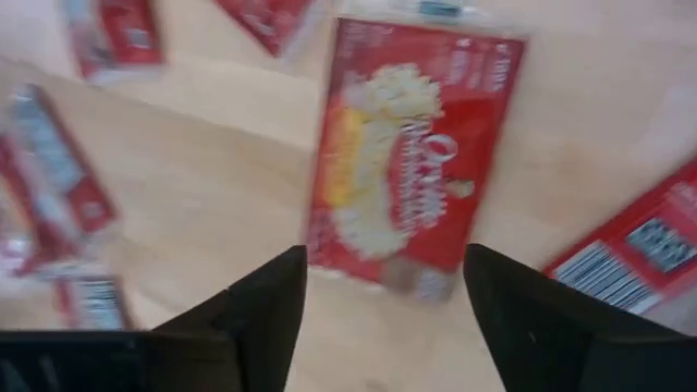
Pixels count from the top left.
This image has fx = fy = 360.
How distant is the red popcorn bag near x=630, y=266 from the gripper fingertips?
~0.140 m
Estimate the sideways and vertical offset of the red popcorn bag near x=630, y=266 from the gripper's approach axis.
0.125 m right; 0.034 m down
